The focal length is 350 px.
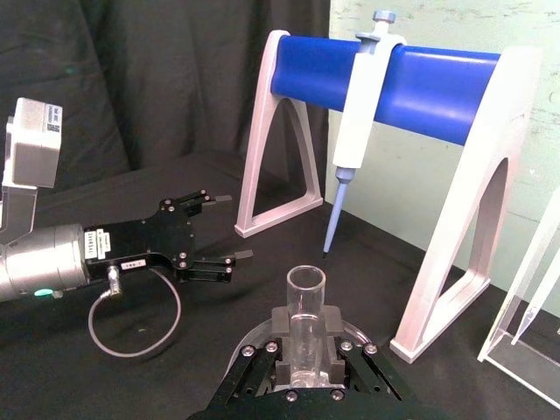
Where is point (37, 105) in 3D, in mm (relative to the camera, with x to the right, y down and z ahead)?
(-149, -65, 211)

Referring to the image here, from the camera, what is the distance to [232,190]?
0.654 meters

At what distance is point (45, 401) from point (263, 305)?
0.731 ft

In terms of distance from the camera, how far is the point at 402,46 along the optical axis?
12.01 inches

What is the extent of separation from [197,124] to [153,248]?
0.507 meters

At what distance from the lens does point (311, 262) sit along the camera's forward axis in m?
0.470

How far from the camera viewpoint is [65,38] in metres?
0.553

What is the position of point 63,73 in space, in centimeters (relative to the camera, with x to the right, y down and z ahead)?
(-36.2, -23.1, 57.2)

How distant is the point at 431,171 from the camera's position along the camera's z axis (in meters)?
0.755

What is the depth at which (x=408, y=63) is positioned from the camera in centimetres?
29.9

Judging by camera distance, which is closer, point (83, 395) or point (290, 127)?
point (83, 395)

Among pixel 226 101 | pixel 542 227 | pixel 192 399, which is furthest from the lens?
pixel 226 101

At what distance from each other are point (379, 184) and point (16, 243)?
2.513ft

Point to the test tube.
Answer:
[305, 305]

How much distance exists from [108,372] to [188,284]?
5.13 inches

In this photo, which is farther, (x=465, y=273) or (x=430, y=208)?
(x=430, y=208)

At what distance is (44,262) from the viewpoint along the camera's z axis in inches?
11.09

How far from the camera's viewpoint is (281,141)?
902 millimetres
